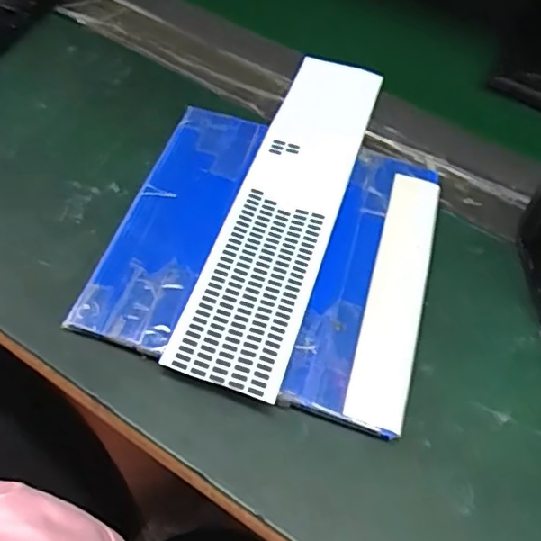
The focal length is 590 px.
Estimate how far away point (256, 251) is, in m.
0.40
